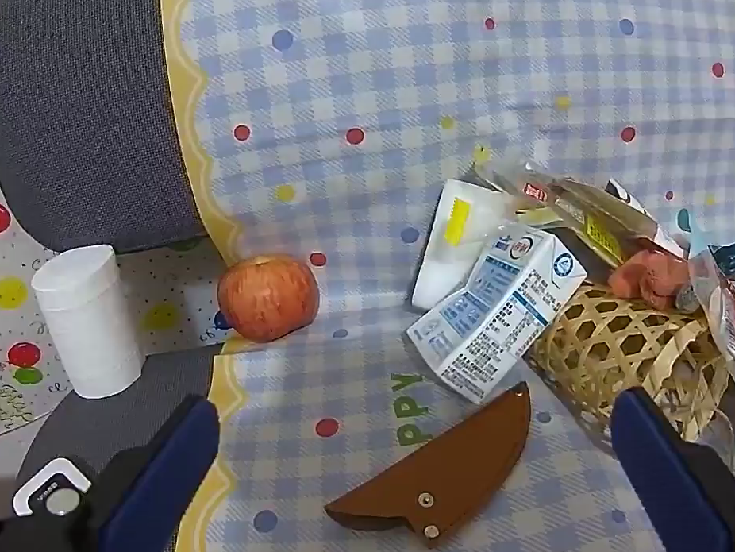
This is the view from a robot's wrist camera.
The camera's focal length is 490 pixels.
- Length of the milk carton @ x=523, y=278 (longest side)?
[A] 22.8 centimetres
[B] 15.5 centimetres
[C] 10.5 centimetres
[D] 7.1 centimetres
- C
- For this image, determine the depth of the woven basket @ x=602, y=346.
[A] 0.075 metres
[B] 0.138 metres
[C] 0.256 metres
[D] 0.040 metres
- C
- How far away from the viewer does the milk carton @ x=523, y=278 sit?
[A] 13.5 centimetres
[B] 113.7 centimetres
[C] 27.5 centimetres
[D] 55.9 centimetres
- C
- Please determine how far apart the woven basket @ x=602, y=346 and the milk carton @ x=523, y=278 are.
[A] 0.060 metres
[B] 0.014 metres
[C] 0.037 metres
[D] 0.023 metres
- A
